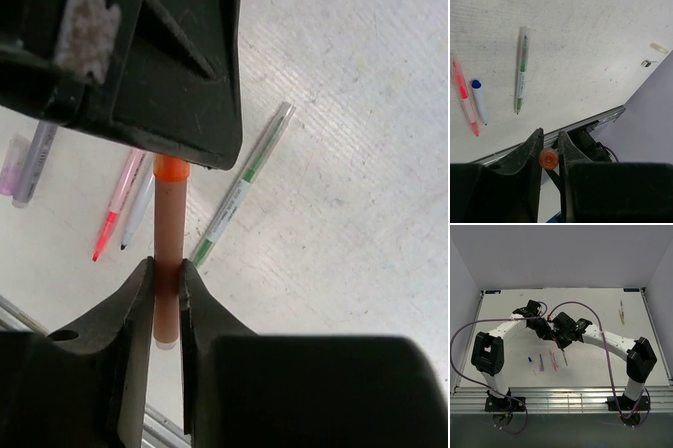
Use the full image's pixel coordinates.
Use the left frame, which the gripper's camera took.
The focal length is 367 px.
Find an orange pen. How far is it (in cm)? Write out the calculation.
Pixel: (167, 234)
Edges: (153, 251), (181, 252)
Span in pixels = √((181 − 153)² + (252 − 251)²) = 28 px
Real span ≈ 1.0 cm
Depth = focal length × real span / span in pixels = 367 × 1.0 / 28 = 13.1 cm
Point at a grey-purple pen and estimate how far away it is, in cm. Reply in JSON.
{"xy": [38, 163], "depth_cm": 25.0}
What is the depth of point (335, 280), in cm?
26.2
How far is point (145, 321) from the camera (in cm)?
10.4
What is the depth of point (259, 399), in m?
0.032
